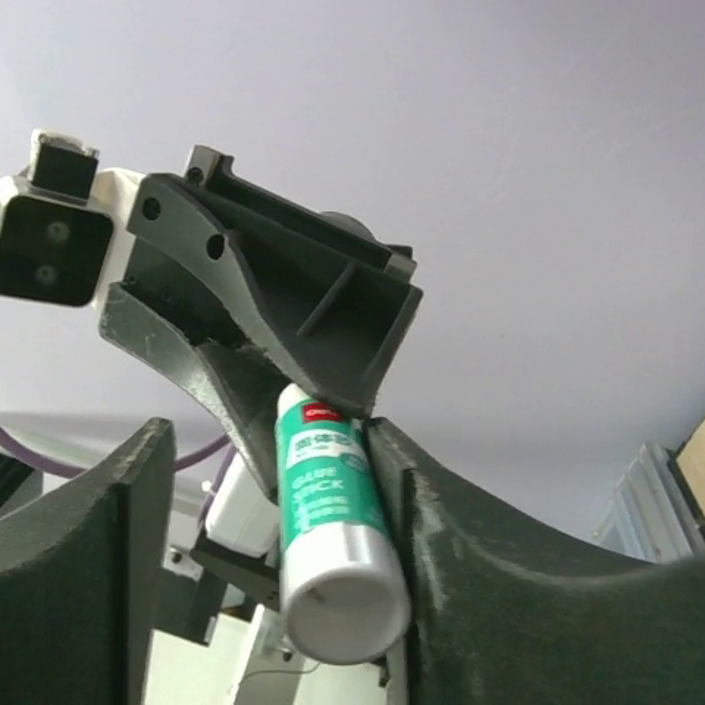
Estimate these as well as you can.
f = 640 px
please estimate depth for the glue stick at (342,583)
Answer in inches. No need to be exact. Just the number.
4
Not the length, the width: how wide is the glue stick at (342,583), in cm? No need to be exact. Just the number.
2
